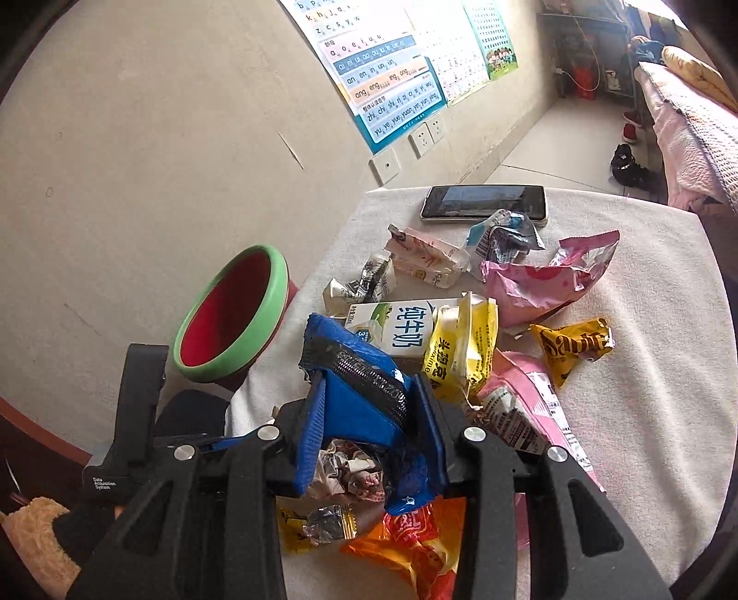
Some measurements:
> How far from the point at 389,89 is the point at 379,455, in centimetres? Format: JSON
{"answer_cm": 85.9}
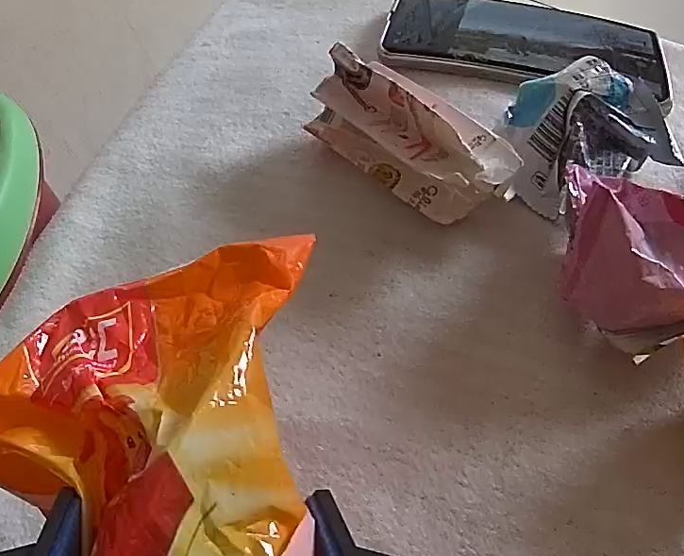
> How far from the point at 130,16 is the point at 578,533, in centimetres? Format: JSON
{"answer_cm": 63.0}
